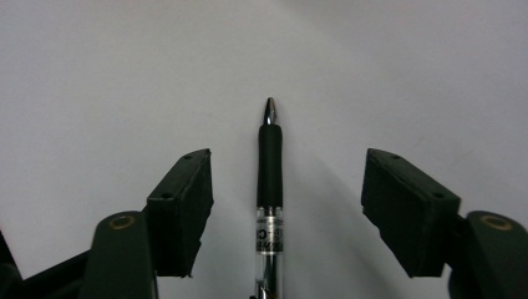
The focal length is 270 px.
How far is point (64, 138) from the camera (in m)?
0.140
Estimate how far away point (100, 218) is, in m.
0.126
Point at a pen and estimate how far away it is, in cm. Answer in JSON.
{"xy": [268, 239], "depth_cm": 11.1}
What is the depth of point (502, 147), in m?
0.129
